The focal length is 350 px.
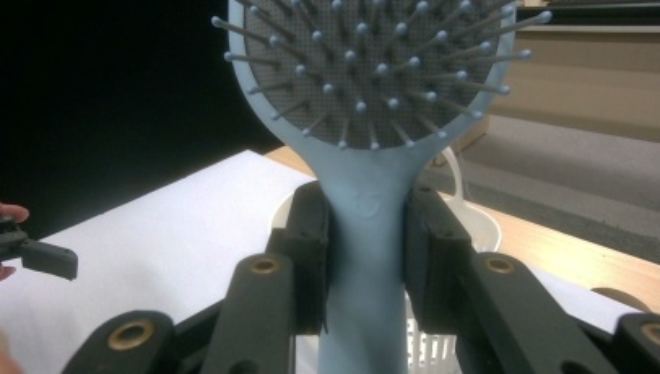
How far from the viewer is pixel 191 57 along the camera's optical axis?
0.59m

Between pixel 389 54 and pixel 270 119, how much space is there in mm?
31

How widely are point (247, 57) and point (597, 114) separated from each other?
164.6 centimetres

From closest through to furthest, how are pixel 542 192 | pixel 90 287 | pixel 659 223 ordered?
pixel 90 287 → pixel 659 223 → pixel 542 192

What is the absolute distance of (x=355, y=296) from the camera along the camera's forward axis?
0.09 metres

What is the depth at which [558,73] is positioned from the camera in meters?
1.35

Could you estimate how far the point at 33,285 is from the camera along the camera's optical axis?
383 mm

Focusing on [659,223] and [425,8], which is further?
[659,223]

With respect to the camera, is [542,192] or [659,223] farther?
[542,192]

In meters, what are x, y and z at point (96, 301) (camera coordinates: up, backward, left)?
(-0.115, -0.353, 0.234)

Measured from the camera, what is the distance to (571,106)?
1375 mm

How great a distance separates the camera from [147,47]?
546 millimetres

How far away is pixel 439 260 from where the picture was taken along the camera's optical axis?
0.244ft

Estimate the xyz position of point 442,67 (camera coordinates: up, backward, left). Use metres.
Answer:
(0.027, -0.079, -0.025)

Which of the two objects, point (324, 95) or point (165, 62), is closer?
point (324, 95)

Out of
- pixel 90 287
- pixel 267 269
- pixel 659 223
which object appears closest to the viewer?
pixel 267 269

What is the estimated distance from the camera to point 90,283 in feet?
1.24

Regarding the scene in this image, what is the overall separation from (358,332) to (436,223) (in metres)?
0.04

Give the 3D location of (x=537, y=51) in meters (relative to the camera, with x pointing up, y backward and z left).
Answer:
(0.529, -1.361, -0.807)

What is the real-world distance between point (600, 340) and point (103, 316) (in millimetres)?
395

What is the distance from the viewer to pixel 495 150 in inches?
79.43

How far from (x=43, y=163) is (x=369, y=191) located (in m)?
0.57

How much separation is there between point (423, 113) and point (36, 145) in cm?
57.2
